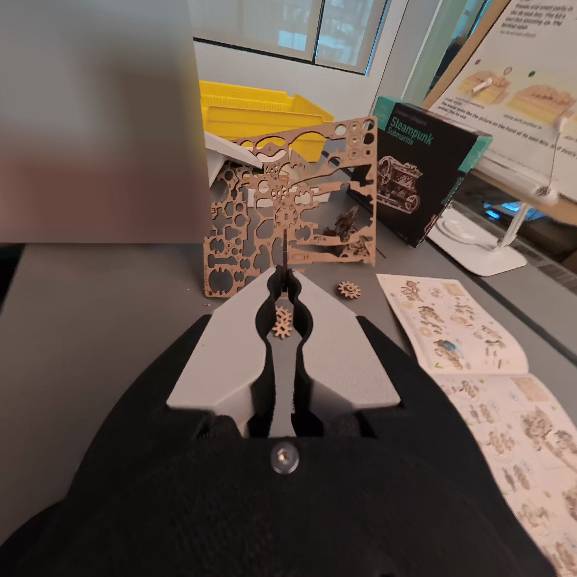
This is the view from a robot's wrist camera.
By my estimate, point (320, 116) is 20.9 inches from the camera.
The distance from the camera to point (456, 25) is 97.3 inches.
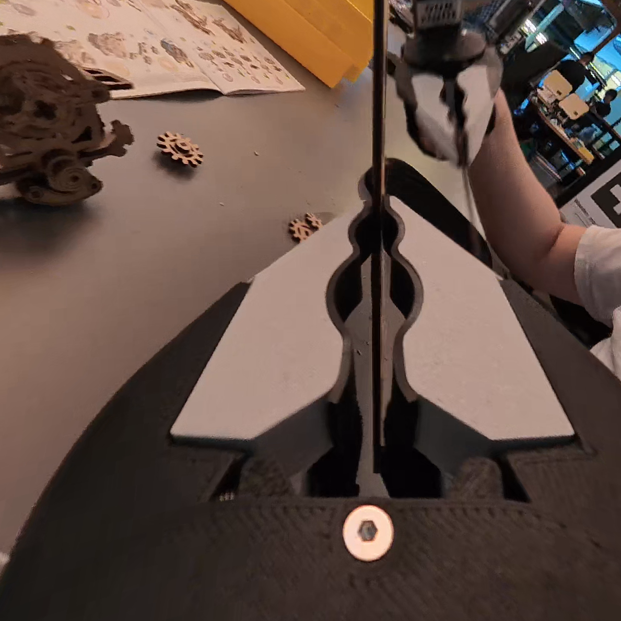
By my estimate, point (369, 343) is 11.6 inches from the camera.
The distance from the camera to point (87, 445) is 2.9 inches.
